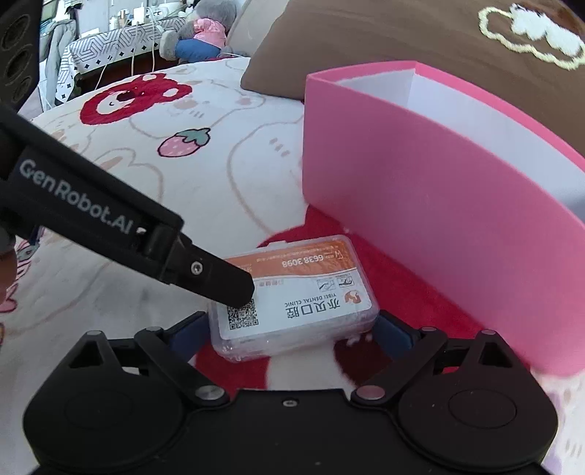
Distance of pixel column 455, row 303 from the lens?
It's 0.164 m away.
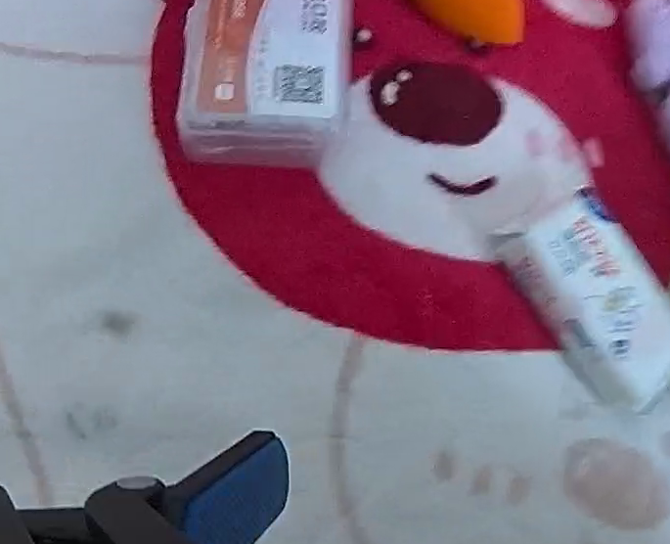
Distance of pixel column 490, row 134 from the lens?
It's 0.289 m away.
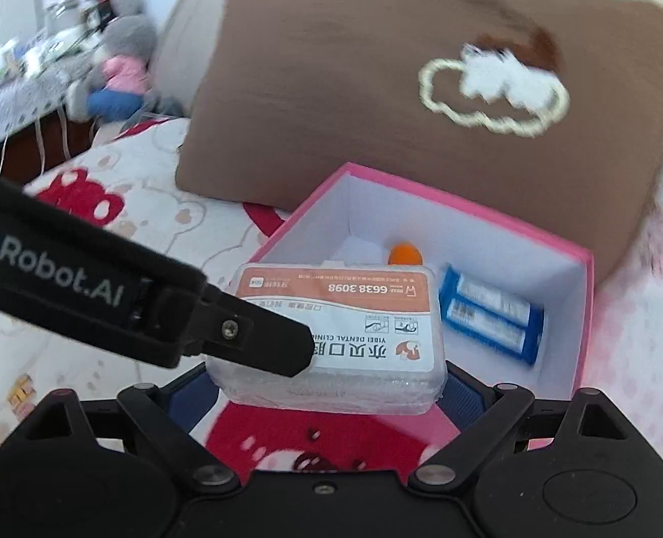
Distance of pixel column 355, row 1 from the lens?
It's 0.373 m away.
